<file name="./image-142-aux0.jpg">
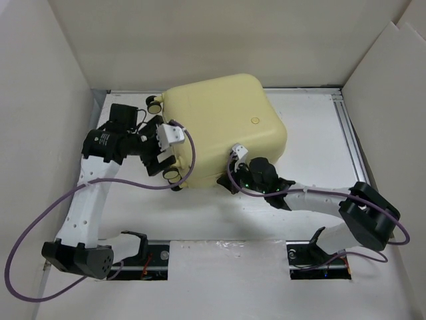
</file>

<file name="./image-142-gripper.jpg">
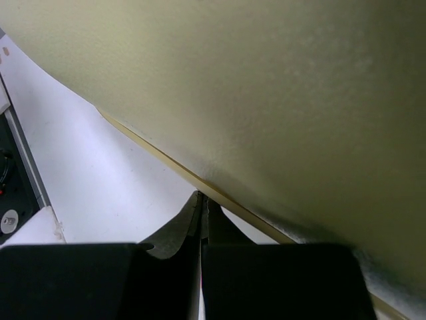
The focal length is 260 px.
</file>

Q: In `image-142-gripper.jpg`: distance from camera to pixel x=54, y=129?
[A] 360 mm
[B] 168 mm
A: [A]
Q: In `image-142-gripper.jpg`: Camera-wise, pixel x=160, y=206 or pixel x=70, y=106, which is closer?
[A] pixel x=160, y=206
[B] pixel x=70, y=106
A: [A]
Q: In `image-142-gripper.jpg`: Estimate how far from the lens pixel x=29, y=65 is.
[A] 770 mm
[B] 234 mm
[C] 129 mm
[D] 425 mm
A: [D]
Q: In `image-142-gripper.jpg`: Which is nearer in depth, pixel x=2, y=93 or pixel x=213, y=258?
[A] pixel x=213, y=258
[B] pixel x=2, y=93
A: [A]
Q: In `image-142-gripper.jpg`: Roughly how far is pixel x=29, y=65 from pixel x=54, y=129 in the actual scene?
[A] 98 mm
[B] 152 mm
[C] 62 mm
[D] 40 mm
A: [B]
